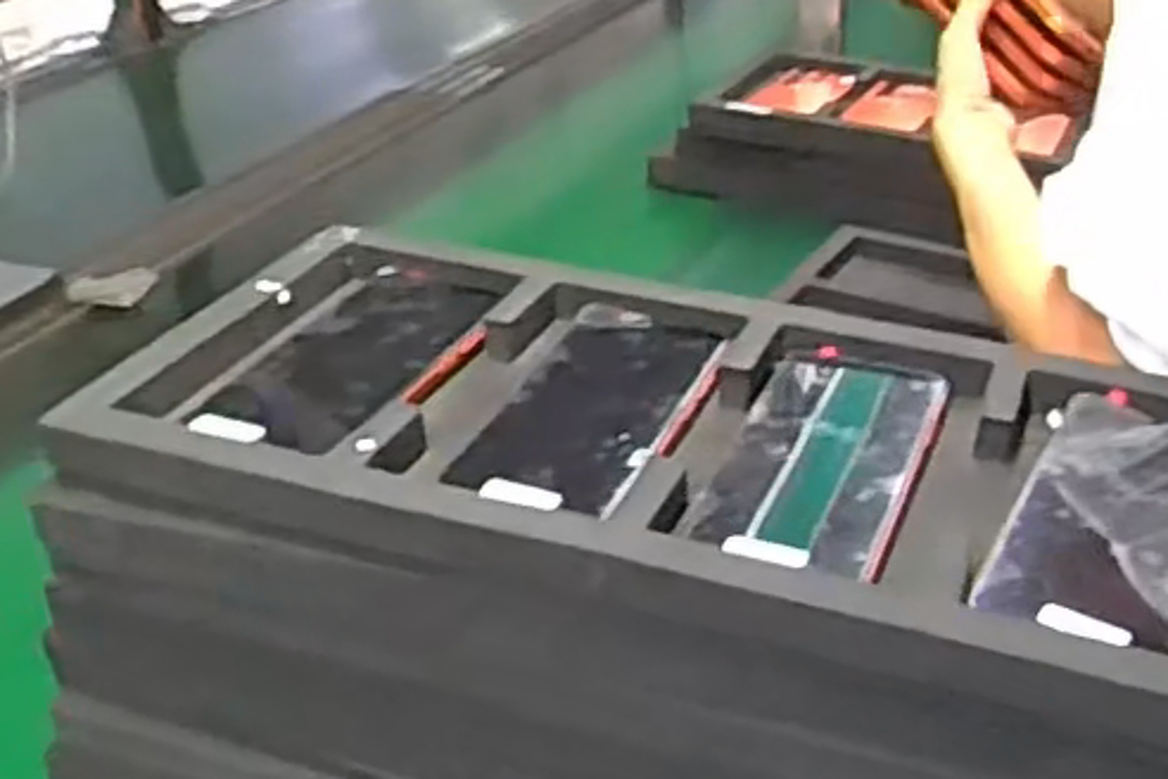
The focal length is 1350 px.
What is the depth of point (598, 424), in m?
0.576
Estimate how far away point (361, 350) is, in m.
0.602
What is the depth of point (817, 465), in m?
0.554
